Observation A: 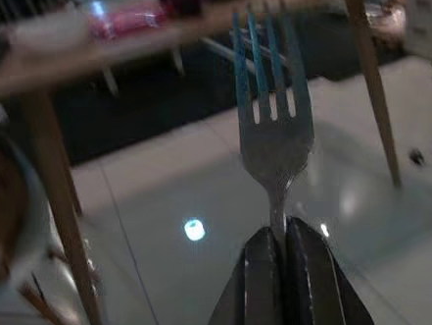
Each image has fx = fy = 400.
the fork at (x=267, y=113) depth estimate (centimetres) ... 13.3
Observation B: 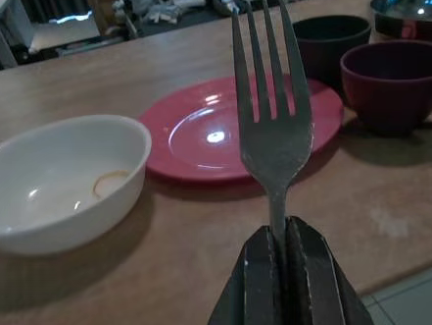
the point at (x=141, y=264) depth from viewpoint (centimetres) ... 25.9
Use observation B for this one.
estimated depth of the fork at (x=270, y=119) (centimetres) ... 12.9
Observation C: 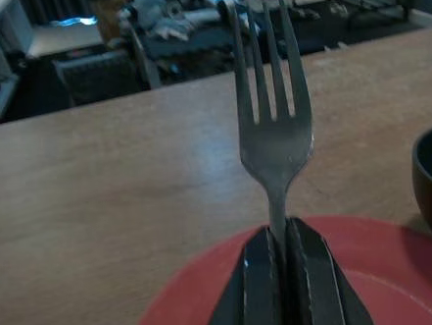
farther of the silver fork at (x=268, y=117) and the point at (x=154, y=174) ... point at (x=154, y=174)
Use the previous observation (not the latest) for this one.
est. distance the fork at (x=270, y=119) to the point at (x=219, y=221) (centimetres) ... 16.2
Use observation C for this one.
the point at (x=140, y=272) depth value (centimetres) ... 26.0
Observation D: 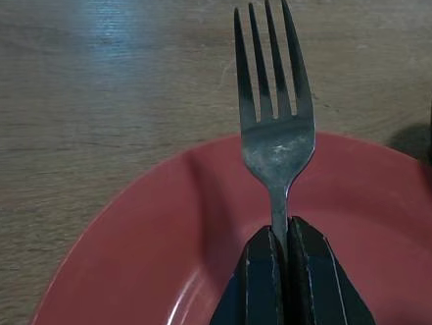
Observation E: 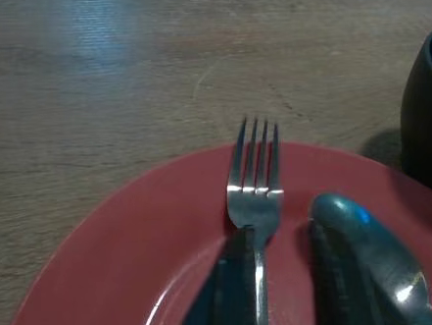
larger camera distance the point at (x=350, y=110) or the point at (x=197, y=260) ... point at (x=350, y=110)
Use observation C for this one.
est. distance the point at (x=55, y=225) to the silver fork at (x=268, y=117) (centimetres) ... 24.9
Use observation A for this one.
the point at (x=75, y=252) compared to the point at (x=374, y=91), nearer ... point at (x=75, y=252)
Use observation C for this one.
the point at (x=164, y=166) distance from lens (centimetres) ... 37.0
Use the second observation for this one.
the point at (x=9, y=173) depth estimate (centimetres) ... 32.5
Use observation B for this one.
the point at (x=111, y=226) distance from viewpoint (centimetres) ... 28.4
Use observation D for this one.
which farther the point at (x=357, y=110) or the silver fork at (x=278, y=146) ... point at (x=357, y=110)
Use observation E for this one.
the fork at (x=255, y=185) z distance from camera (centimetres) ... 15.3
